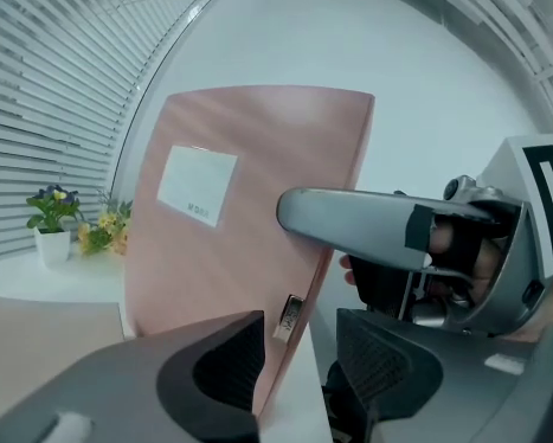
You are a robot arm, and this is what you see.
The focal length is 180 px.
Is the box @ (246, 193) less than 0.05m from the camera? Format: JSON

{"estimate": false}

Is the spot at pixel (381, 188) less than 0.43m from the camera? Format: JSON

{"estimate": false}

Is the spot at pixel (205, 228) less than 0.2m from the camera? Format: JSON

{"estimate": true}

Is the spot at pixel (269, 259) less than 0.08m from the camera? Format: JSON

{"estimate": false}

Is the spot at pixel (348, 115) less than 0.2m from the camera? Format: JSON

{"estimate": true}

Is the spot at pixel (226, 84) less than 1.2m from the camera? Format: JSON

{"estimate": true}

